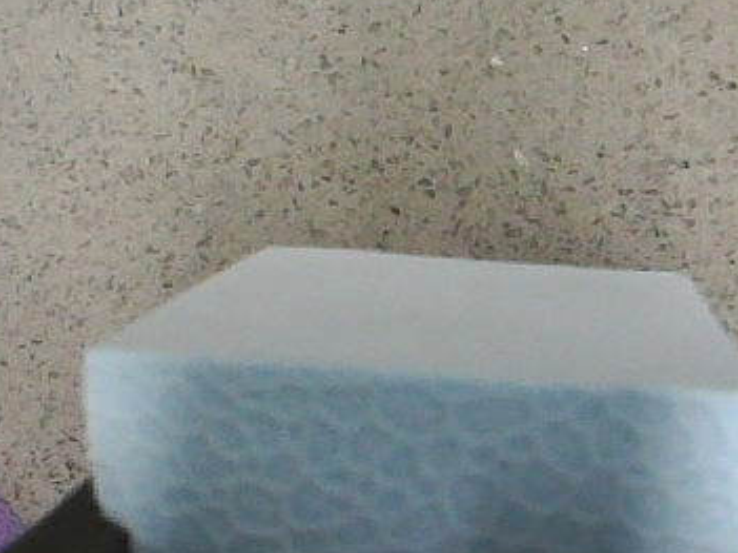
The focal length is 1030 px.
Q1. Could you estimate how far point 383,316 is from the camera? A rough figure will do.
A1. Around 10 centimeters.

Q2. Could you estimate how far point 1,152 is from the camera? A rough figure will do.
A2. Around 28 centimeters.

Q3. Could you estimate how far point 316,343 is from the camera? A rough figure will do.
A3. Around 9 centimeters.

